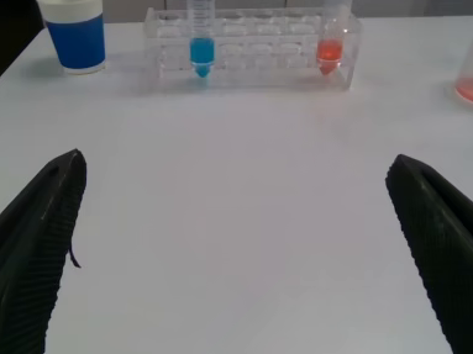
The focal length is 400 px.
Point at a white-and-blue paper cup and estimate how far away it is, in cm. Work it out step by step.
Location: (71, 3)
Endpoints: (50, 30), (103, 28)
Span in the image = sqrt((103 - 50)^2 + (30 - 28)^2) = 53 px
True span: about 6.3 cm
Depth = focal length * true span / span in the image = 400 * 6.3 / 53 = 47.5 cm
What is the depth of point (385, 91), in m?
0.46
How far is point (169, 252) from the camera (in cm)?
28.9
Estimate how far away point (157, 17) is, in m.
0.47
